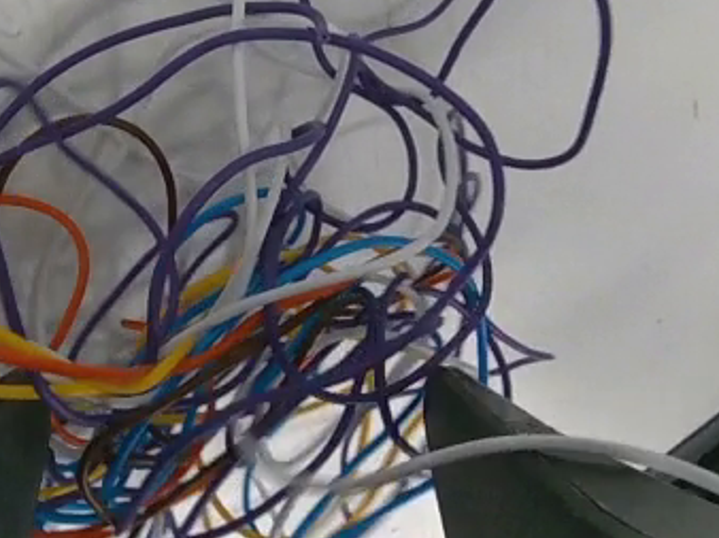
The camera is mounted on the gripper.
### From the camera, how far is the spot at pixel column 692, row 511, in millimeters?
87

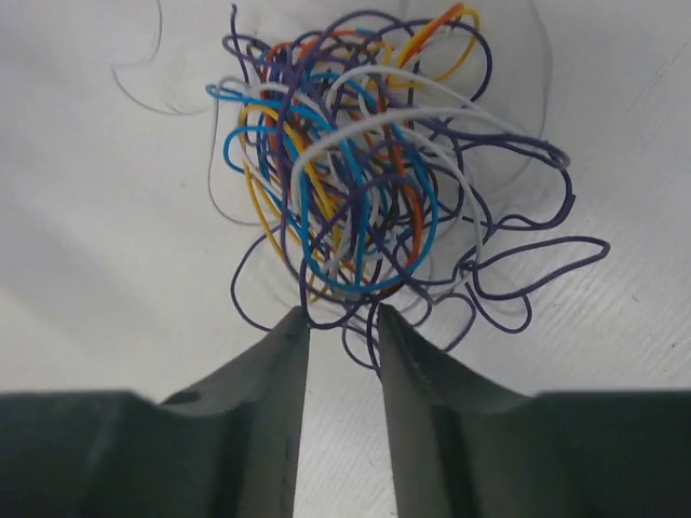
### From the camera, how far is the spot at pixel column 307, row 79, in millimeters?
158

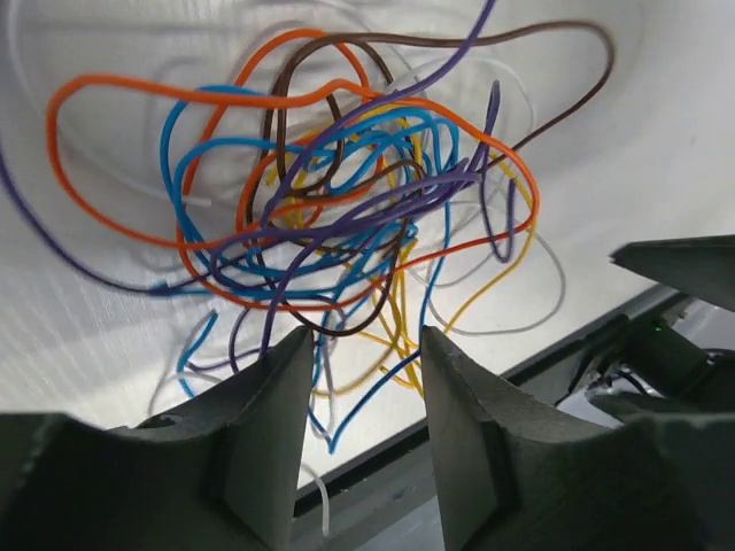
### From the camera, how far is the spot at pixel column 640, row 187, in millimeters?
273

